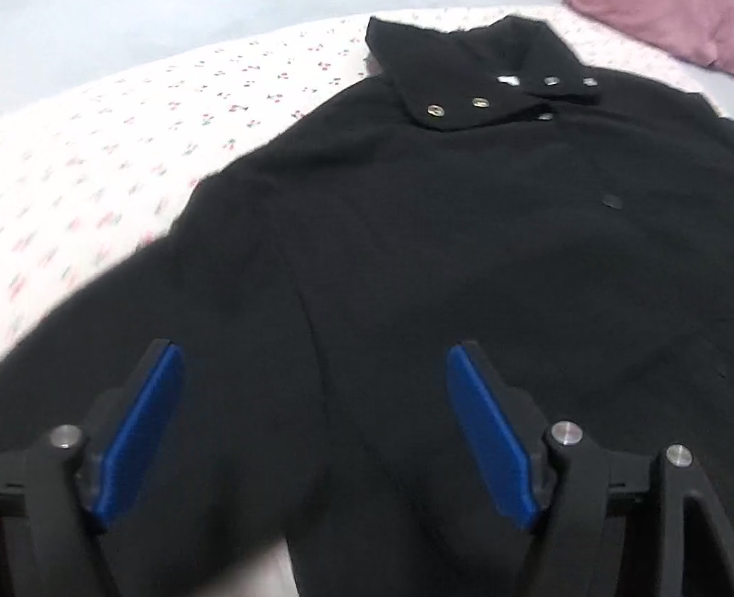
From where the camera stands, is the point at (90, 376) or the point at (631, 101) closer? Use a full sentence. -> In this photo, of the point at (90, 376) and the point at (631, 101), the one closer to the camera is the point at (90, 376).
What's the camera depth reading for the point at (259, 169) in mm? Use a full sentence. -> In camera coordinates, the point at (259, 169) has a depth of 276 millimeters.
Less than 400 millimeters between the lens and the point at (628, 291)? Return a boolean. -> true
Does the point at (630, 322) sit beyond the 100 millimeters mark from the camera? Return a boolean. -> true
